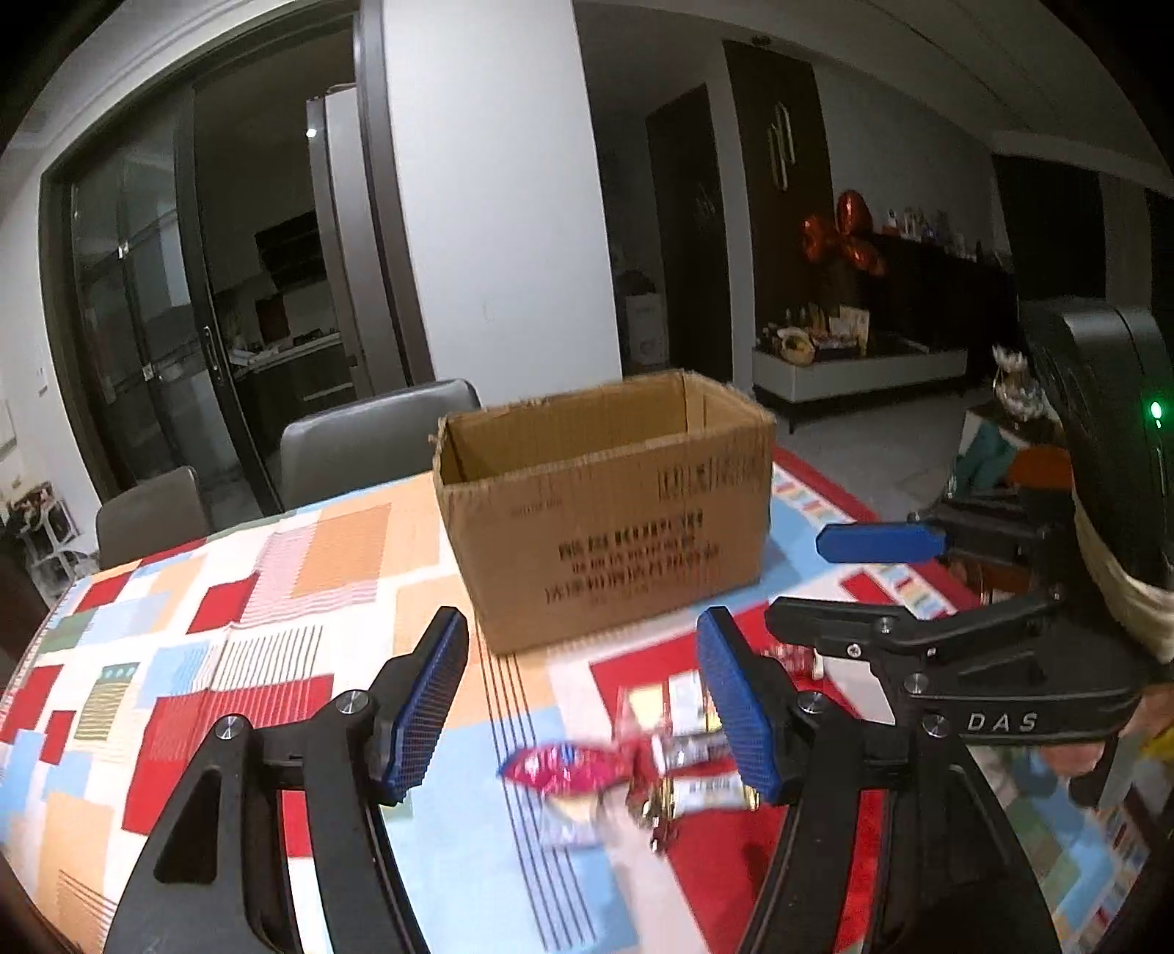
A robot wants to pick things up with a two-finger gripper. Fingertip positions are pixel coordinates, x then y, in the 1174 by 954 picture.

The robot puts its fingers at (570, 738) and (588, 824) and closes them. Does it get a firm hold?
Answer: Yes

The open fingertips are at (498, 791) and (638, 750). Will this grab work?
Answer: Yes

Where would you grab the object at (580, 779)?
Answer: [[498, 791], [641, 760]]

